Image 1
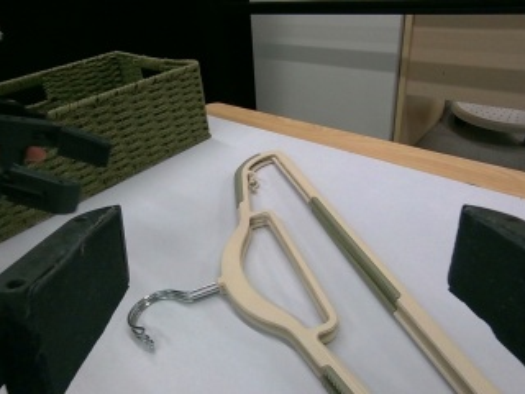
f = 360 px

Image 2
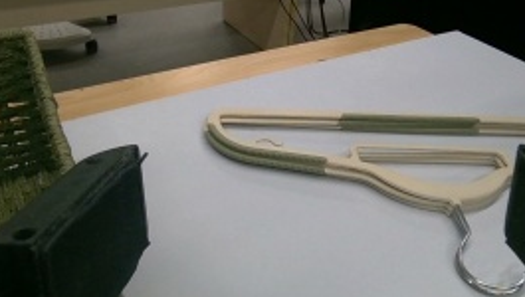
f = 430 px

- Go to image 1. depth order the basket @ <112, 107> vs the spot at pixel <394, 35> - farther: The spot at pixel <394, 35>
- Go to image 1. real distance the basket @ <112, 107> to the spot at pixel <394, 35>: 1243 mm
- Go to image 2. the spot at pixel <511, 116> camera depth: 483 mm
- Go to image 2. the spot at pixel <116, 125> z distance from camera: 428 mm
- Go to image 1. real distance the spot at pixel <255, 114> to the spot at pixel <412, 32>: 985 mm
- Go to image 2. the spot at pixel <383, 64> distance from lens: 572 mm
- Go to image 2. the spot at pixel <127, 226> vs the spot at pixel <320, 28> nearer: The spot at pixel <127, 226>
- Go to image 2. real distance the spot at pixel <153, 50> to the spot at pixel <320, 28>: 763 mm
